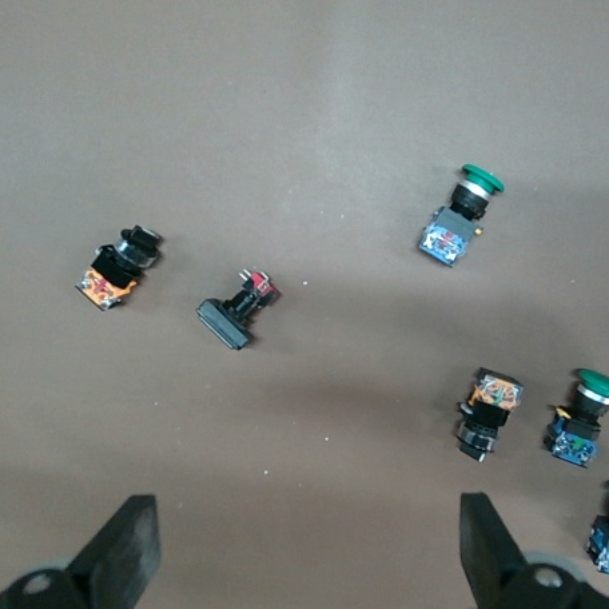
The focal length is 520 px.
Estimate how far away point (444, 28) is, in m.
0.412
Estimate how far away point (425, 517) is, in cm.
48.6
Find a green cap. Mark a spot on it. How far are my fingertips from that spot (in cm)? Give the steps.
Where the fingertips would meet: pixel (307, 510), depth ≈ 16.4 cm
Green cap: pixel (476, 174), depth ≈ 40.3 cm
Ahead = object depth - fingertip depth = 40.3 - 16.4 = 23.9 cm
Right of the fingertips ≈ 11.6 cm
Down from the fingertips ≈ -17.6 cm
Straight-line distance = √(ahead² + right² + down²) = √(23.9² + 11.6² + (-17.6)²) = 31.9 cm
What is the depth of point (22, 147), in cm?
45.1
